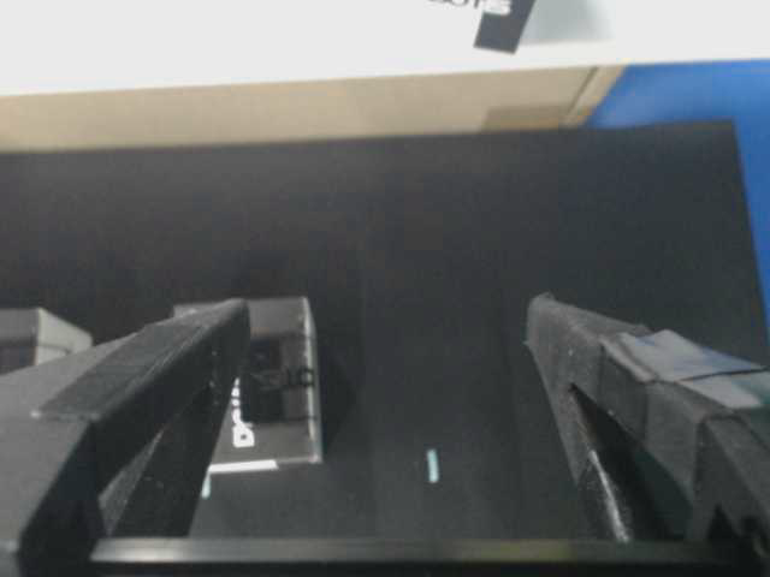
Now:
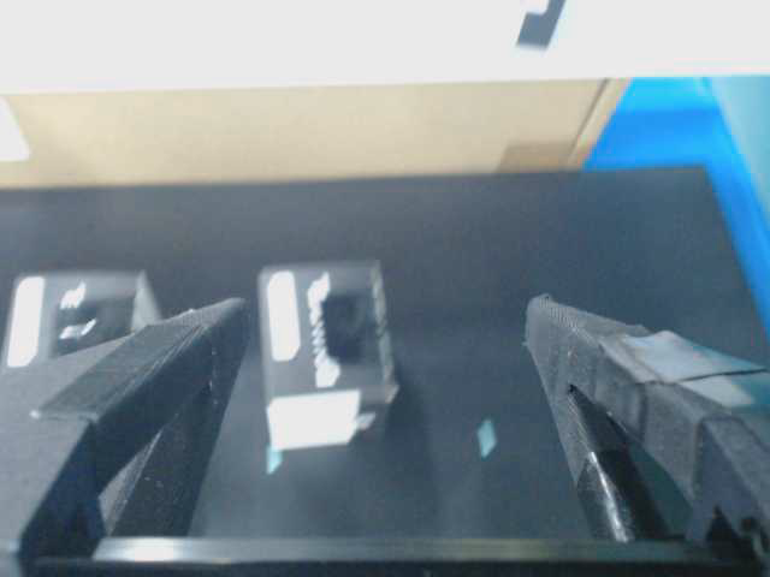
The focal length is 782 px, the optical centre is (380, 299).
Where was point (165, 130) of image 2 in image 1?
[77, 104]
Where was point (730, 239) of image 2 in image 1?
[751, 221]
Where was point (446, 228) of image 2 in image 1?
[414, 206]
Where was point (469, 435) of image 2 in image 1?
[418, 460]
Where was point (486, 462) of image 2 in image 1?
[434, 491]
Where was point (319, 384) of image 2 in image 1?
[236, 443]
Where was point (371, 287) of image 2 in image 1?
[302, 323]
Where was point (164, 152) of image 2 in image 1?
[83, 122]
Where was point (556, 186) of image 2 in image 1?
[549, 150]
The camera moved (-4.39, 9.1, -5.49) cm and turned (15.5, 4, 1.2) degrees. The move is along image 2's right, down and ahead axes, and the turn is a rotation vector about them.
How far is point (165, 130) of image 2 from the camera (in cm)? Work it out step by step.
Match in image 1: (77, 104)
Lens distortion: small
With the camera's turn undone = (77, 104) rotated by (-15.5, -4, -1.2) degrees = (20, 324)
Parallax in y = 324 − 130 = 194 px
Pixels from centre = 324 − 299 = 25 px
Depth = (focal length × move down − pixels from centre × move ahead) / parallax = (782 × 9.1 − 25 × (-5.49)) / 194 = (7116.2 − (-137.25)) / 194 = 7253.45 / 194 = 37.4 cm
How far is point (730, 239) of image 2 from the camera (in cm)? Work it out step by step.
Match in image 1: (751, 221)
Lens distortion: small
With the camera's turn undone = (751, 221) rotated by (-15.5, -4, -1.2) degrees = (689, 426)
Parallax in y = 426 − 239 = 187 px
Pixels from centre = 426 − 299 = 127 px
Depth = (focal length × move down − pixels from centre × move ahead) / parallax = (782 × 9.1 − 127 × (-5.49)) / 187 = (7116.2 − (-697.23)) / 187 = 7813.43 / 187 = 41.8 cm
